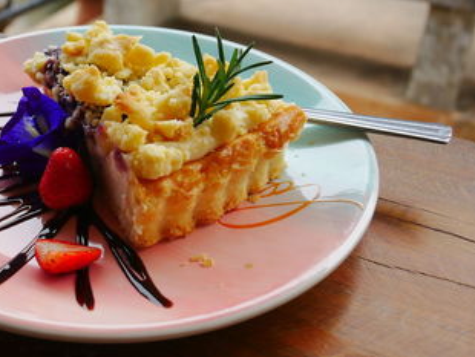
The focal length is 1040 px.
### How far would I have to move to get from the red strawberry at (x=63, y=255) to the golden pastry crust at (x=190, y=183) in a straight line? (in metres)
about 0.064 metres

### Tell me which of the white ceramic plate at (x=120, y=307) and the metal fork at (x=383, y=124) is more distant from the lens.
the metal fork

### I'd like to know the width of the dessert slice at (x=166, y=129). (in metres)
about 0.083 metres

